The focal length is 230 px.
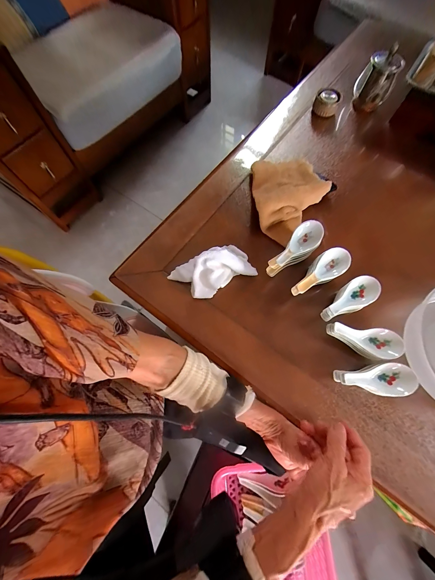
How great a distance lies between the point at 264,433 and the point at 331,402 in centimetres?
12.5

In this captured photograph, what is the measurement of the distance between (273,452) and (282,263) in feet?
0.978

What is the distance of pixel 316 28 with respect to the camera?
131.4 cm

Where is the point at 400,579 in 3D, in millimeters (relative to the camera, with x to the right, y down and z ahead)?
(538, 850, 671)

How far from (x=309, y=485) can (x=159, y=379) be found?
0.679ft

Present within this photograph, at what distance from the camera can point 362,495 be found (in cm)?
24.3

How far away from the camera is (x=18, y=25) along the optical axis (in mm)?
755

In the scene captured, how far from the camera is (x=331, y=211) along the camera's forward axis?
519 mm

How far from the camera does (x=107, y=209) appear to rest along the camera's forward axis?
110.6 cm

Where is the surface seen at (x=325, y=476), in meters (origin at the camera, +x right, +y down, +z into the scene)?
(0.116, 0.200, 0.245)

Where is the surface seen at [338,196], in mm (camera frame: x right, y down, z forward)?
(279, -214, 525)

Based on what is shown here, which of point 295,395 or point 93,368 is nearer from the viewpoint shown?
point 93,368

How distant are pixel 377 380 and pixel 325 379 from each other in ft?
0.248

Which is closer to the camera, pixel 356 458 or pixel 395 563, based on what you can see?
pixel 356 458

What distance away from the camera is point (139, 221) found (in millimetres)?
1183

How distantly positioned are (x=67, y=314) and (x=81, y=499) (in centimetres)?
24.2

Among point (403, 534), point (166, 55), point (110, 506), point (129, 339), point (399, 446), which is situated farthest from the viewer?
point (166, 55)

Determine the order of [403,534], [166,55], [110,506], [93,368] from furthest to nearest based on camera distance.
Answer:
[166,55] > [403,534] > [110,506] > [93,368]

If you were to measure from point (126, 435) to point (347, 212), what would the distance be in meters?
0.615

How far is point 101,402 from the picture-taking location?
33.1 cm

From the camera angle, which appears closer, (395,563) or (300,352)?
(300,352)

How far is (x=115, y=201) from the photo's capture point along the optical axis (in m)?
1.122

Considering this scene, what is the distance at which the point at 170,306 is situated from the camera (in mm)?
427
